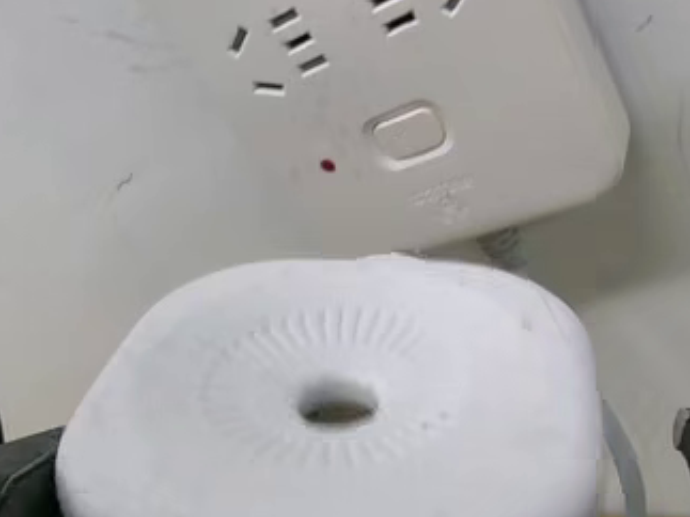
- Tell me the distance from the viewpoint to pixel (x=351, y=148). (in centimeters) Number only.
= 21.8
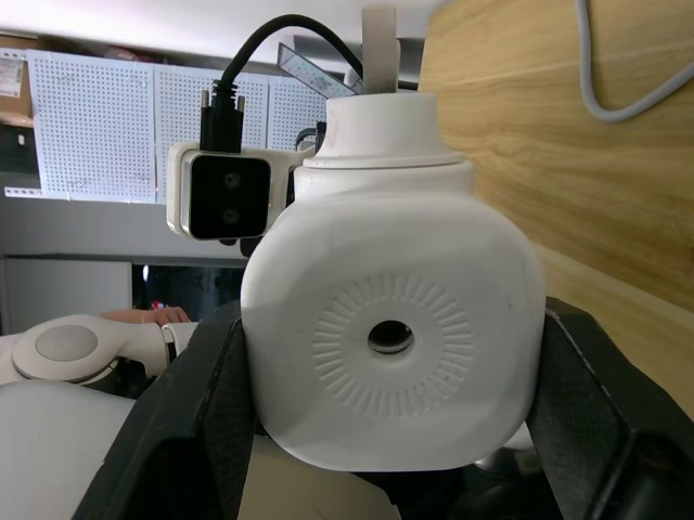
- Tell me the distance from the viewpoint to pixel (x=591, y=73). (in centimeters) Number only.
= 30.0
